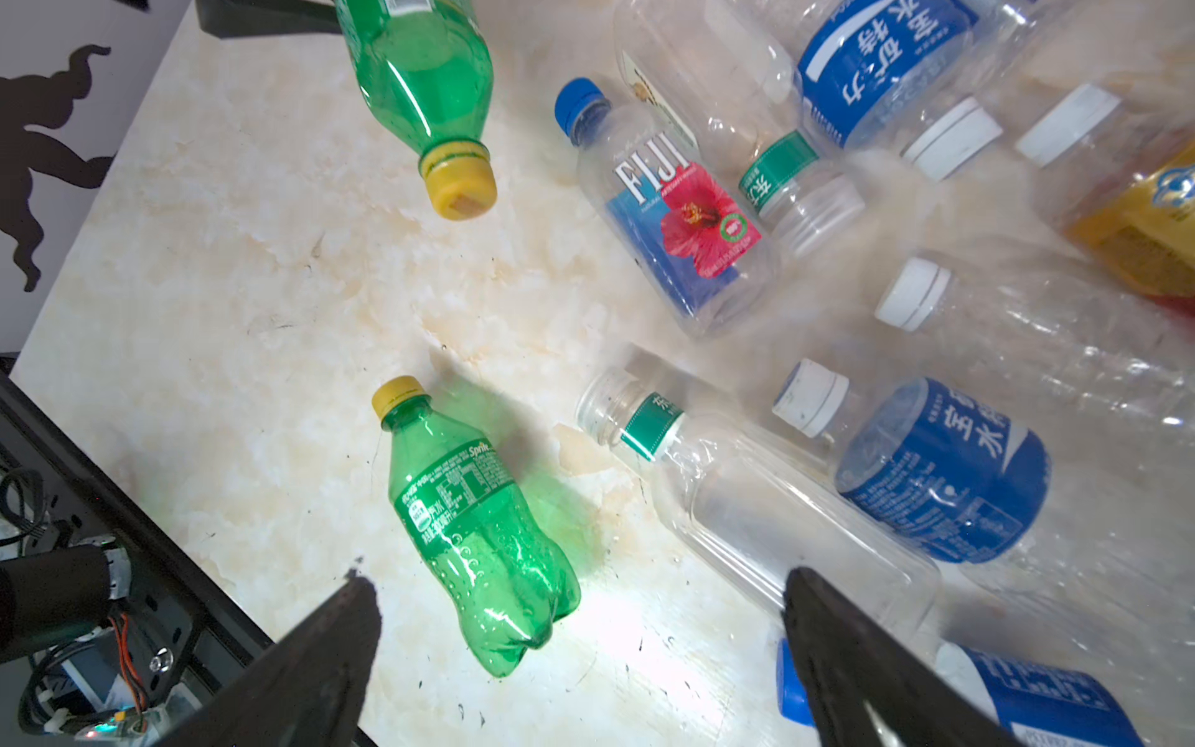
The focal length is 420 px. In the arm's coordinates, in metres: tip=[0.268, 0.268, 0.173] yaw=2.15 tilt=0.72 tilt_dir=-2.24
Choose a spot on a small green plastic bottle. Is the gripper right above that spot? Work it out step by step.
Small green plastic bottle: pixel (504, 571)
Spot straight below the gripper: (649, 503)
Error right in the picture ≈ -0.069 m
Error up in the picture ≈ -0.027 m
Picture right, in the arm's axes = (cos(yaw), sin(yaw)) = (cos(2.15), sin(2.15)) = (-0.547, 0.837)
Picture up, in the arm's axes = (-sin(yaw), cos(yaw)) = (-0.837, -0.547)
Move = error right · picture right + error up · picture up = -0.069 · (-0.547, 0.837) + (-0.027) · (-0.837, -0.547) = (0.060, -0.043) m
New position = tip + move = (0.268, 0.268) + (0.060, -0.043) = (0.328, 0.225) m
Length of the move = √(0.060² + (-0.043)²) = 0.074 m
Lined up (within 0.02 m)? 0.074 ≥ 0.02, so no
